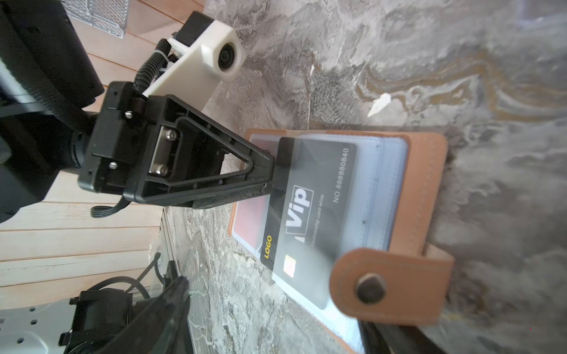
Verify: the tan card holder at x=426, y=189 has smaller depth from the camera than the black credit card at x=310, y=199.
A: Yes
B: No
A
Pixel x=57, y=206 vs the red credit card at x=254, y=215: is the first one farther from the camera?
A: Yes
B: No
A
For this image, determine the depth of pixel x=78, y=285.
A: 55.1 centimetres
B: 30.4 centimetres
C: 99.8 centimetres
A
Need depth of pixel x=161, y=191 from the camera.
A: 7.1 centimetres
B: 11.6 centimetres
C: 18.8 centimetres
B
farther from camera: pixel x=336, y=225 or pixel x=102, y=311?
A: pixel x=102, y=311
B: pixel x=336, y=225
A
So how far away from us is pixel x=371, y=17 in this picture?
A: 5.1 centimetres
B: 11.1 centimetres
B
